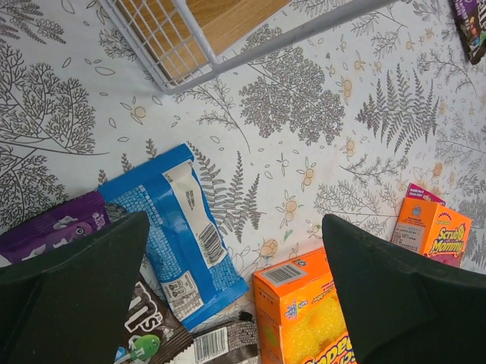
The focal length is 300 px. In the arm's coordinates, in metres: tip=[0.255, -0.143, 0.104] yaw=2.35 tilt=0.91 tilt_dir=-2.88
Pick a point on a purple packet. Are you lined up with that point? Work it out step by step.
Purple packet: at (80, 216)
Spot straight below the gripper: (184, 201)
Offset right in the image ≈ -0.064 m
Offset up in the image ≈ -0.005 m
Image right, in the arm's axes = (cos(yaw), sin(yaw)) = (cos(2.35), sin(2.35)) = (-0.703, 0.711)
Image up, in the arm's axes = (-sin(yaw), cos(yaw)) = (-0.711, -0.703)
Move = offset right * image right + offset up * image up = -0.064 * (-0.703, 0.711) + (-0.005) * (-0.711, -0.703) = (0.049, -0.042) m
Target = tip + move = (0.255, -0.143) + (0.049, -0.042) = (0.304, -0.185) m
Distance to move = sqrt(0.049^2 + (-0.042)^2) = 0.065 m
Lined up (within 0.02 m)? 0.065 >= 0.02, so no
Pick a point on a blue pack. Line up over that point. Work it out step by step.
Blue pack: at (198, 276)
Spot straight below the gripper: (184, 201)
Offset right in the image ≈ 0.012 m
Offset up in the image ≈ -0.059 m
Image right, in the arm's axes = (cos(yaw), sin(yaw)) = (cos(2.35), sin(2.35)) = (-0.703, 0.711)
Image up, in the arm's axes = (-sin(yaw), cos(yaw)) = (-0.711, -0.703)
Move = offset right * image right + offset up * image up = 0.012 * (-0.703, 0.711) + (-0.059) * (-0.711, -0.703) = (0.034, 0.050) m
Target = tip + move = (0.255, -0.143) + (0.034, 0.050) = (0.289, -0.093) m
Distance to move = sqrt(0.034^2 + 0.050^2) = 0.060 m
Lined up already (within 0.02 m)? 0.060 >= 0.02, so no
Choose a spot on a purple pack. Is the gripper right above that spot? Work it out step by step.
Purple pack: at (471, 22)
Spot straight below the gripper: (184, 201)
Offset right in the image ≈ 0.376 m
Offset up in the image ≈ 0.195 m
Image right, in the arm's axes = (cos(yaw), sin(yaw)) = (cos(2.35), sin(2.35)) = (-0.703, 0.711)
Image up, in the arm's axes = (-sin(yaw), cos(yaw)) = (-0.711, -0.703)
Move = offset right * image right + offset up * image up = 0.376 * (-0.703, 0.711) + 0.195 * (-0.711, -0.703) = (-0.403, 0.130) m
Target = tip + move = (0.255, -0.143) + (-0.403, 0.130) = (-0.148, -0.013) m
Distance to move = sqrt((-0.403)^2 + 0.130^2) = 0.423 m
Lined up (within 0.02 m)? 0.423 >= 0.02, so no
